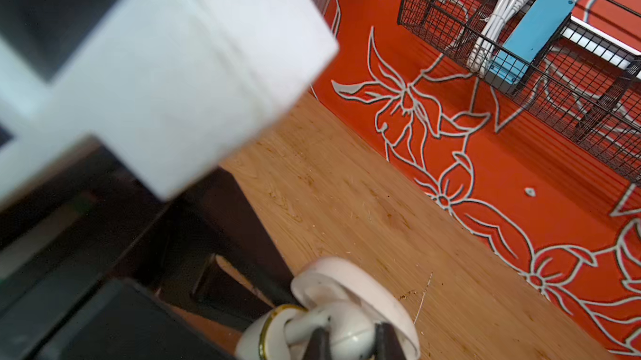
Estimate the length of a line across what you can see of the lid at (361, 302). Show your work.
Actual size ≈ 4.8 cm
Opposite edges: (303, 271), (416, 332)
Size in pixels = √((416 - 303)² + (332 - 271)²) = 128 px
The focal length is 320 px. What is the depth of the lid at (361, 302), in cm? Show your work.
Distance from the camera = focal length × actual size / size in pixels = 320 × 4.8 / 128 = 12.0 cm
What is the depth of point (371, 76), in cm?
78.3
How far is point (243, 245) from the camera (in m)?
0.121
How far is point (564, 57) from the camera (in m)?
0.541
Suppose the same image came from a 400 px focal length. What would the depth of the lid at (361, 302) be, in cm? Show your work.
Distance from the camera = focal length × actual size / size in pixels = 400 × 4.8 / 128 = 15.0 cm
